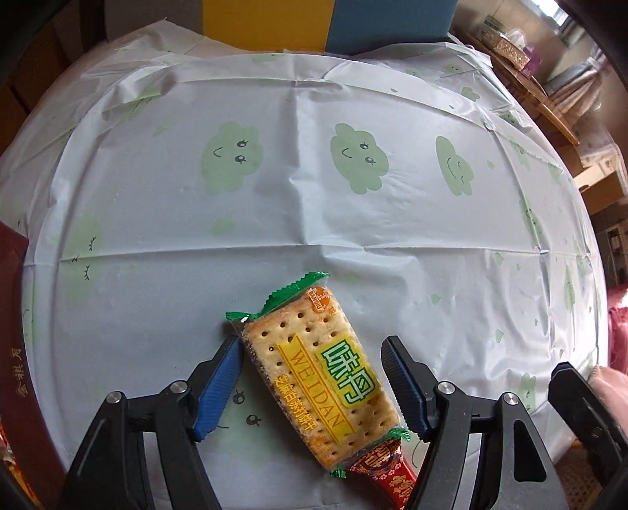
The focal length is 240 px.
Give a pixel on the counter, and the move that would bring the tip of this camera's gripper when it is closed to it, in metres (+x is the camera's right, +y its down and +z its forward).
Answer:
[353, 220], offset (0.027, -0.069, 0.019)

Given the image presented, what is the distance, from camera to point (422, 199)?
0.534 ft

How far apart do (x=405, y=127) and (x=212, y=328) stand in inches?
8.85

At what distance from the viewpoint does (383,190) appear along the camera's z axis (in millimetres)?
159

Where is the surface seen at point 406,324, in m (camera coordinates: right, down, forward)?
(0.058, 0.031, 0.138)

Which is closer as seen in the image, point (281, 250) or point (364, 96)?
point (281, 250)

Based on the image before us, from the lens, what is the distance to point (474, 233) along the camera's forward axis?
16.4 cm

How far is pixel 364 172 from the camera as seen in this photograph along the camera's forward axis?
0.160 m

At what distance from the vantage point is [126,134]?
0.137 m

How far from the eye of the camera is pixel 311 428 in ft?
0.323

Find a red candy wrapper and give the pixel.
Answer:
[387,477]

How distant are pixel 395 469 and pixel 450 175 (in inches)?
8.94

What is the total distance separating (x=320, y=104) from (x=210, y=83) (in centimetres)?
10.8

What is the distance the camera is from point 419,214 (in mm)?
159

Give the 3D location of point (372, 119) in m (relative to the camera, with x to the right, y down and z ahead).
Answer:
(0.053, -0.136, 0.176)

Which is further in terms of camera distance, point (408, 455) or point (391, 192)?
point (391, 192)

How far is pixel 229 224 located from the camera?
13.6 centimetres

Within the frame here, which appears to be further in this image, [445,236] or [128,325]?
[445,236]

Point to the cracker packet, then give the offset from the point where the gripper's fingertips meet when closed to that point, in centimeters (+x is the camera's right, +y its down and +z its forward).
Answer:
[318, 373], offset (0.3, 1.2, -2.5)

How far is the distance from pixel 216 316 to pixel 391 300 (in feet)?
0.335
